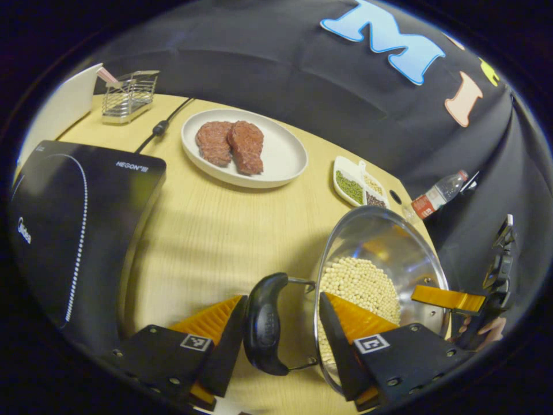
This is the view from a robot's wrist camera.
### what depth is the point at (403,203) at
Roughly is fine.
529 millimeters

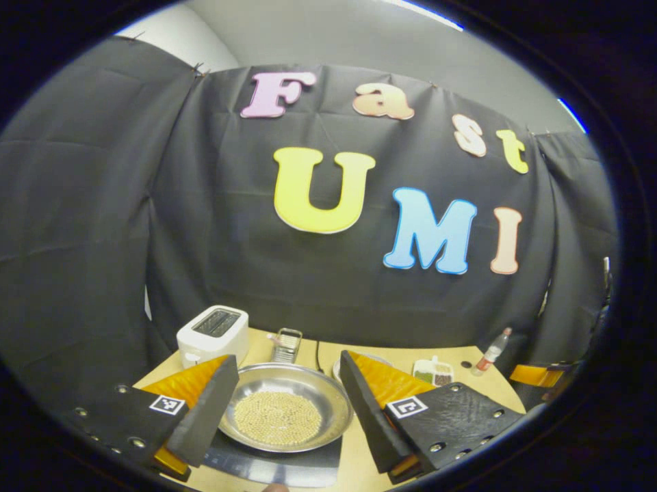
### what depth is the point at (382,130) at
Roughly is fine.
662 millimeters

